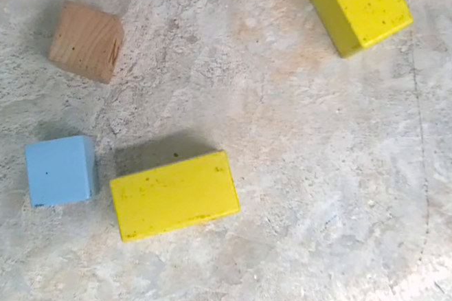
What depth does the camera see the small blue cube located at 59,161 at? It's roughly 22.3cm from the lens.
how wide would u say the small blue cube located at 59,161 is Maybe 3.3cm.
